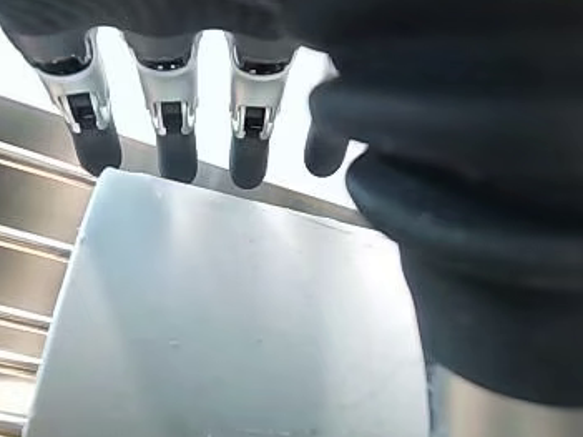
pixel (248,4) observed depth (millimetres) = 80
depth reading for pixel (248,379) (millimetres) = 111
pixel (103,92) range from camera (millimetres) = 129
